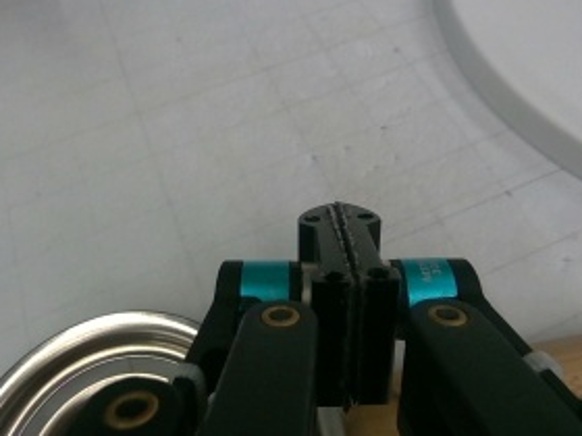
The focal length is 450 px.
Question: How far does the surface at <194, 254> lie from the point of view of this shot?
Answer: about 13.0 cm

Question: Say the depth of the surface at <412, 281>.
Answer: about 7.4 cm

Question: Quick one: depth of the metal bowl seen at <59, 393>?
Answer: about 10.0 cm

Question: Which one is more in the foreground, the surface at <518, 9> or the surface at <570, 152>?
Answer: the surface at <570, 152>

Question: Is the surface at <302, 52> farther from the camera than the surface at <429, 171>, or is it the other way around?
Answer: the surface at <302, 52>

